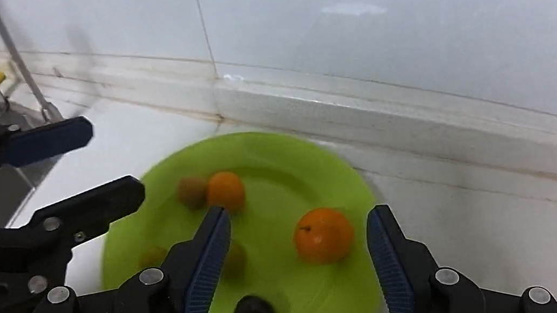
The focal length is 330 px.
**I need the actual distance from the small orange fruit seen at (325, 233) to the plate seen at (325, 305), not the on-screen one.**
Roughly 50 millimetres.

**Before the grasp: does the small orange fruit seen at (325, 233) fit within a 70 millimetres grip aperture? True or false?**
True.

